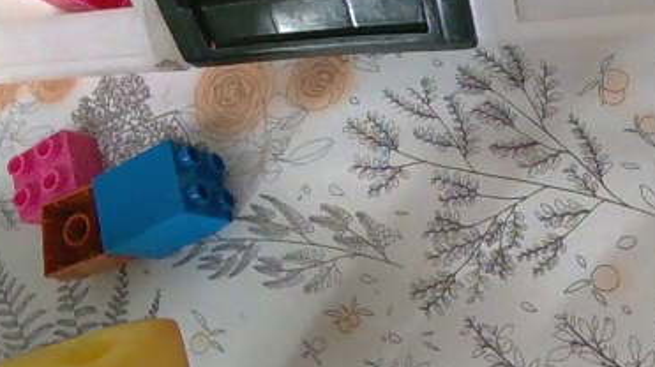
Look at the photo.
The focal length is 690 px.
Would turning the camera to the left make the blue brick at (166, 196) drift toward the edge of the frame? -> no
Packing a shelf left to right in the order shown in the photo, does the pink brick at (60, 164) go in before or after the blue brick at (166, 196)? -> before
